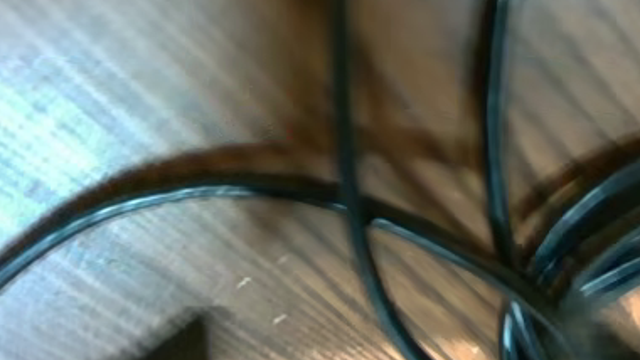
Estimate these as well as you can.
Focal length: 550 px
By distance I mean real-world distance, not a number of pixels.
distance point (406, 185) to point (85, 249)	6 centimetres.
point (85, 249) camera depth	11 centimetres.
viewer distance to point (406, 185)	11 centimetres.
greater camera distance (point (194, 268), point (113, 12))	Point (194, 268).
